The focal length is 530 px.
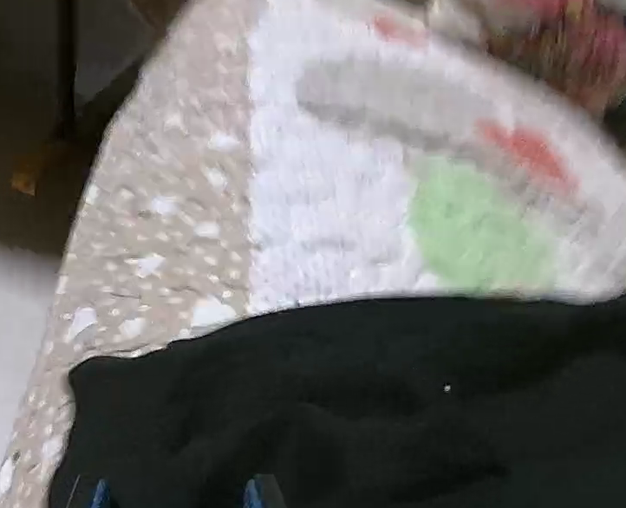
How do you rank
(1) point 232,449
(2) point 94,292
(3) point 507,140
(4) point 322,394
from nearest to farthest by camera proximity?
1. (1) point 232,449
2. (4) point 322,394
3. (2) point 94,292
4. (3) point 507,140

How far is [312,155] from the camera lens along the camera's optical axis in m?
0.241

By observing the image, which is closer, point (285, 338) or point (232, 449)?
point (232, 449)

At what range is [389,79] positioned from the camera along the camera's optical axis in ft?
1.012

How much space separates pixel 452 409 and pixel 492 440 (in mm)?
19

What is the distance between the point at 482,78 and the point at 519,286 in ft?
0.659

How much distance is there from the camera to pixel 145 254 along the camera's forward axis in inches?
7.91

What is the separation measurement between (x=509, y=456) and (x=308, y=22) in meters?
0.275

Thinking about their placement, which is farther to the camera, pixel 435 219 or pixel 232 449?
pixel 435 219

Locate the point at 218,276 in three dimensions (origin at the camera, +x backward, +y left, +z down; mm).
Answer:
(-191, 34, 8)

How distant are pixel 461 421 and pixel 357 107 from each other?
0.573ft

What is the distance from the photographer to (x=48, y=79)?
2.322 feet

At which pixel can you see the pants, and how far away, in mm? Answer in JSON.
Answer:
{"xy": [440, 460], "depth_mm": 146}

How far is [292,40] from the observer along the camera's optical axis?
0.304 m

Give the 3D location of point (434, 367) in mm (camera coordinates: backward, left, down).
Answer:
(-170, -41, 35)

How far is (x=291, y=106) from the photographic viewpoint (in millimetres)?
260

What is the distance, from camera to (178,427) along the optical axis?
0.136m

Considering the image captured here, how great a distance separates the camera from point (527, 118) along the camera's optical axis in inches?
14.61
